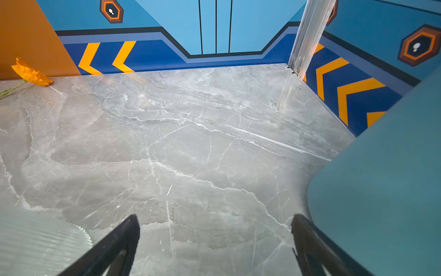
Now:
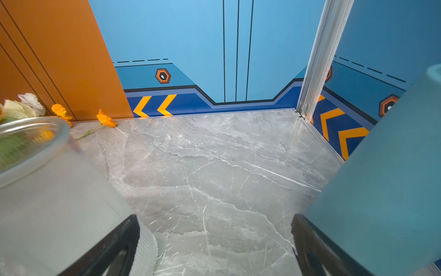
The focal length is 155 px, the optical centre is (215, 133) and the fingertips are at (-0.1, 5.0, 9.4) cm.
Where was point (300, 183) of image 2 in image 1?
[297, 149]
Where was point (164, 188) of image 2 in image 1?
[112, 165]
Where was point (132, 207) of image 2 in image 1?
[60, 194]
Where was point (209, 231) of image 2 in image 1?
[174, 222]
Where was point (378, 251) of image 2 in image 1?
out of view
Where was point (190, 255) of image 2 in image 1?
[145, 259]
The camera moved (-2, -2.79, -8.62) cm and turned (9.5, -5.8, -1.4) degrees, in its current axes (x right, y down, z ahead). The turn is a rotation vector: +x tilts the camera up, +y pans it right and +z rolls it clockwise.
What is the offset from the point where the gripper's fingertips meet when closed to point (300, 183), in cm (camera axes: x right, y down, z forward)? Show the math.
Same point in image 1: (297, 149)
Lens distortion: small
Corrected for the turn = (297, 149) rotated by (-9.5, 5.8, 1.4) degrees = (321, 180)
Disparity in x = 321 - 300 = 21 px
Pixels from centre = 321 - 215 = 106 px
Depth = (focal length * move right - pixels from centre * move ahead) / disparity = (155 * (-2) - 106 * (-8.62)) / 21 = (-310 - (-913.72)) / 21 = 603.72 / 21 = 28.7 cm
Right of the camera ~ 15.9 cm
Down from the camera ~ 8.8 cm
Offset = (right, down, depth) - fingertips = (15.9, 8.8, 28.7) - (-0.1, 5.0, 9.4) = (16.0, 3.8, 19.3) cm
Would the fingertips close on that exact spot? no
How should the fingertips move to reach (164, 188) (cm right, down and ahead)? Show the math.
Same point in image 1: (112, 165)
Lens distortion: small
Corrected for the turn = (112, 165) rotated by (-9.5, 5.8, 1.4) degrees = (128, 188)
Disparity in x = 128 - 164 = -36 px
Pixels from centre = 128 - 215 = -87 px
Depth = (focal length * move right - pixels from centre * move ahead) / disparity = (155 * (-2) - (-87) * (-8.62)) / (-36) = (-310 - 749.94) / (-36) = -1059.94 / (-36) = 29.4 cm
Right of the camera ~ -9.7 cm
Down from the camera ~ 9.9 cm
Offset = (right, down, depth) - fingertips = (-9.7, 9.9, 29.4) - (-0.1, 5.0, 9.4) = (-9.6, 4.9, 20.0) cm
Would the fingertips close on that exact spot? no
